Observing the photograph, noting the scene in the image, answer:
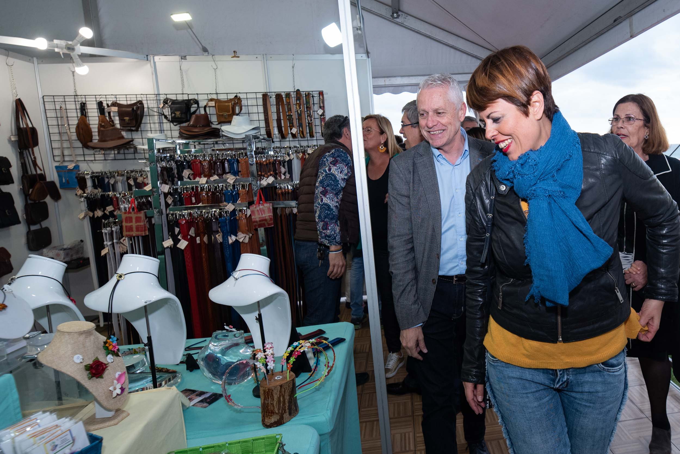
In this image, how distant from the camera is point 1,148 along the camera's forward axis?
405 centimetres

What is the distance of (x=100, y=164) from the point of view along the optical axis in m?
4.52

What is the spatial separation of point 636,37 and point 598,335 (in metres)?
4.31

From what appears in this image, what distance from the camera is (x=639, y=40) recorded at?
411cm

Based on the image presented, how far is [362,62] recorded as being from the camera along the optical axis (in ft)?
15.1

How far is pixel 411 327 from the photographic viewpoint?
5.34ft

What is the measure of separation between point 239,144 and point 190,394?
141 inches

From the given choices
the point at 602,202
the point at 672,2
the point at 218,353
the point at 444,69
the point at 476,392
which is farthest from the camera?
the point at 444,69

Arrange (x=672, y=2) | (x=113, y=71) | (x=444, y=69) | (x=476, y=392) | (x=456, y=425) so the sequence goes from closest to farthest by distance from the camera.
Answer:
1. (x=476, y=392)
2. (x=456, y=425)
3. (x=672, y=2)
4. (x=113, y=71)
5. (x=444, y=69)

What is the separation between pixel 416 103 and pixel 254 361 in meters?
1.83

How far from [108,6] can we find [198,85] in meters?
2.25

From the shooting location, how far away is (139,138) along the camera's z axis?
14.8 ft

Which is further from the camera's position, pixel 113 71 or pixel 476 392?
pixel 113 71

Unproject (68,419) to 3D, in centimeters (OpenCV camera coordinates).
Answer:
(-51, 36, 81)

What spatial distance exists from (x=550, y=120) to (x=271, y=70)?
4.03m

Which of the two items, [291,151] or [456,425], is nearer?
[456,425]

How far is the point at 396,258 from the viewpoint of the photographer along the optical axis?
1.65 m

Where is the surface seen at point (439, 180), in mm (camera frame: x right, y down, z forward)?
(376, -176, 1631)

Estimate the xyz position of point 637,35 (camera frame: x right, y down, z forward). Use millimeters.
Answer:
(2799, -1796, 4062)

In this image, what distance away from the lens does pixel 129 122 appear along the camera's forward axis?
4.25m

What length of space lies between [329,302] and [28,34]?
17.4 ft

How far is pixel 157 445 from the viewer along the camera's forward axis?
1.06 meters

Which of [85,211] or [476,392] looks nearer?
[476,392]
